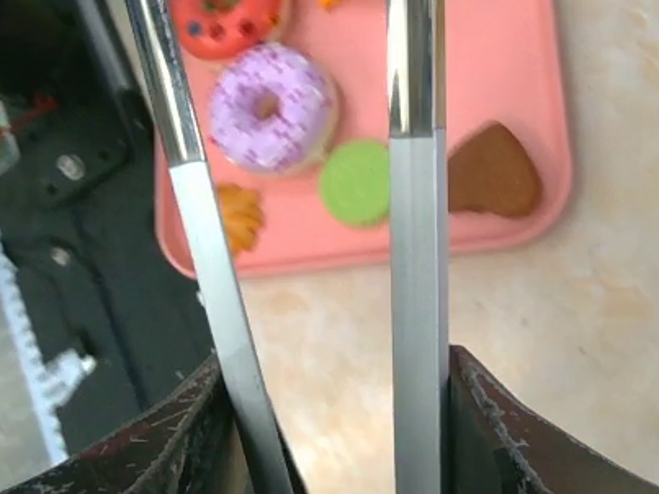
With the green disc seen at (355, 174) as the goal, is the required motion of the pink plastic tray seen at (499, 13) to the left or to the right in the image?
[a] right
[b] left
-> [b]
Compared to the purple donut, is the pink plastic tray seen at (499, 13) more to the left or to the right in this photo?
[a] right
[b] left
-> [a]
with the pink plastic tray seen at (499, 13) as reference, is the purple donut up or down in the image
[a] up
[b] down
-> [b]
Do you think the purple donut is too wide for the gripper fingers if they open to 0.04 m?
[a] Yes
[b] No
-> [a]
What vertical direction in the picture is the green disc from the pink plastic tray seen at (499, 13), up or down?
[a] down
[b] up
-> [a]
